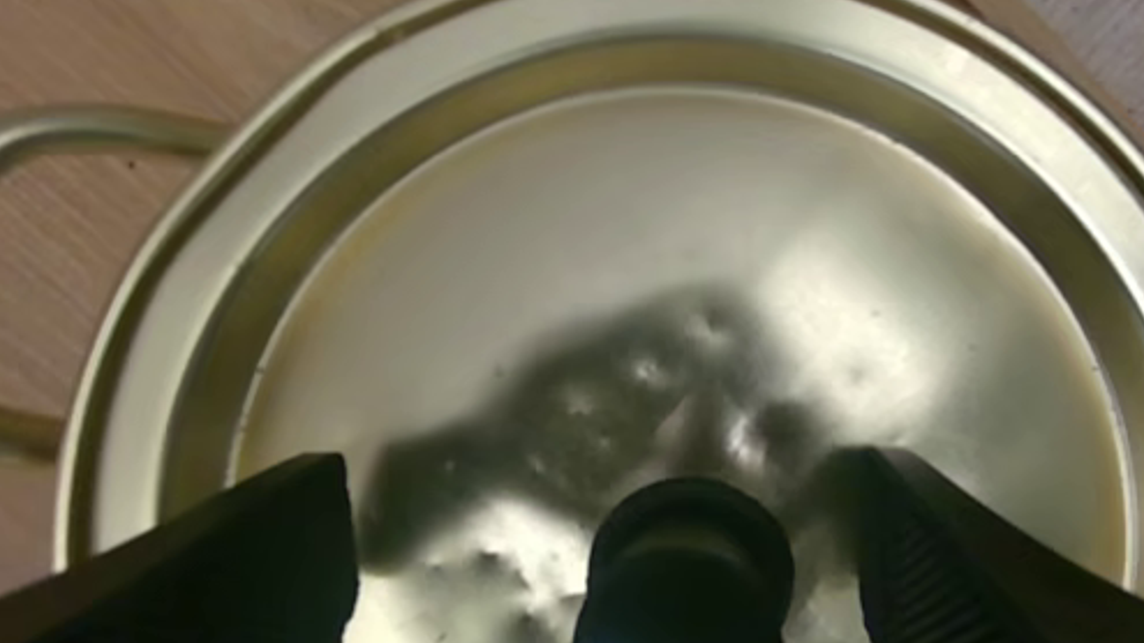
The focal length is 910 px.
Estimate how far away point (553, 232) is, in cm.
12.8
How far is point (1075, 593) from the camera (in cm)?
7.4
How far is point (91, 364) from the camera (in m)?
0.12
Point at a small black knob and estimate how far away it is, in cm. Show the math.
Location: (680, 609)
Edges: (584, 596), (783, 629)
Span in pixels = √((783 − 584)² + (629 − 596)²) = 202 px
True span ≈ 2.1 cm
Distance from the camera = focal length × true span ÷ span in pixels = 910 × 2.1 ÷ 202 = 9.5 cm
